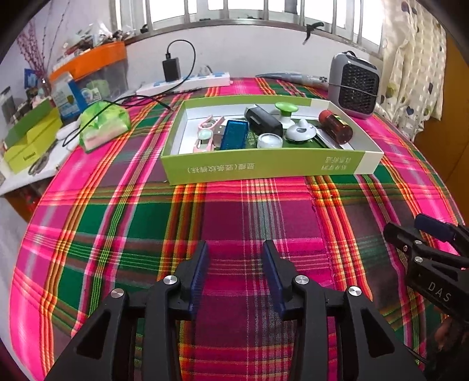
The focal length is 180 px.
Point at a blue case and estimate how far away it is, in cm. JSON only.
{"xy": [234, 133], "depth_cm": 16.7}
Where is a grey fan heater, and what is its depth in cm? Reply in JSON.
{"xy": [353, 85], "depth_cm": 23.7}
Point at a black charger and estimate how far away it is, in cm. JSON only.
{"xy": [264, 119], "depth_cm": 19.9}
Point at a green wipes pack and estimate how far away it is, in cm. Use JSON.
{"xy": [103, 126], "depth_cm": 21.1}
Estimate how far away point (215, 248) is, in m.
0.128
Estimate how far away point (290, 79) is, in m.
0.423
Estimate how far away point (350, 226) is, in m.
0.134
